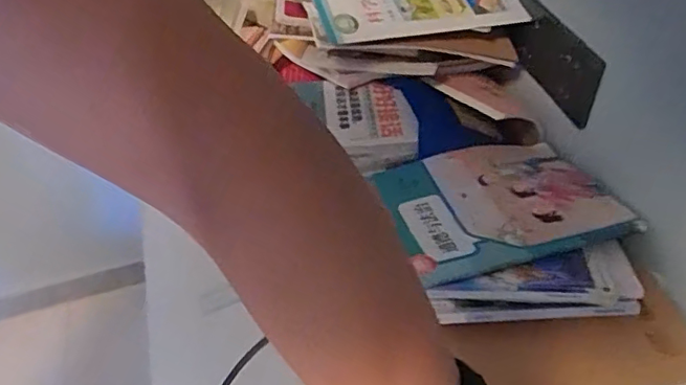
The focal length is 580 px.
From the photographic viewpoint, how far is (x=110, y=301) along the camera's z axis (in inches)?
60.32

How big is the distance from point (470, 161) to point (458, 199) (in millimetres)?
69

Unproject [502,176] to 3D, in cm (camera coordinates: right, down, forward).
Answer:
(18.0, -1.8, 65.9)

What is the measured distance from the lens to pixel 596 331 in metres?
0.557

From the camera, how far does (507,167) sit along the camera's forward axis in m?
0.672

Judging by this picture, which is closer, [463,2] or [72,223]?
[463,2]

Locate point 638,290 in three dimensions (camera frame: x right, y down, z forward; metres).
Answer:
(0.281, 0.093, 0.557)

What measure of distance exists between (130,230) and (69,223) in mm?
148

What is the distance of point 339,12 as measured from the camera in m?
0.652

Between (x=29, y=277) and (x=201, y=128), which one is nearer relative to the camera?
(x=201, y=128)

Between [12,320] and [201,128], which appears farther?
[12,320]

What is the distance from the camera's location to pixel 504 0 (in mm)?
700

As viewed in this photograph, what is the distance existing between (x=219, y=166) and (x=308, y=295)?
0.203 feet

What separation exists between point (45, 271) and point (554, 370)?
1.359 m

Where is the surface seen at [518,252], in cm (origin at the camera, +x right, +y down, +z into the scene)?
(17.4, 6.0, 57.8)

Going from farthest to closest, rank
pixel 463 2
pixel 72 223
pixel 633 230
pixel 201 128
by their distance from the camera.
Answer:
pixel 72 223 > pixel 463 2 > pixel 633 230 > pixel 201 128

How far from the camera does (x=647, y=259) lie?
0.593m

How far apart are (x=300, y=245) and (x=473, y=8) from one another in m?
0.544

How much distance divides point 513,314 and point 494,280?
0.120ft

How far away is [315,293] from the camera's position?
9.22 inches

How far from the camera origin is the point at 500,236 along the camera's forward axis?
0.594m

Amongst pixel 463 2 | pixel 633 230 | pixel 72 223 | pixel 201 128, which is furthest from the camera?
pixel 72 223

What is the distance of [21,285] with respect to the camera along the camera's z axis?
1.489 meters
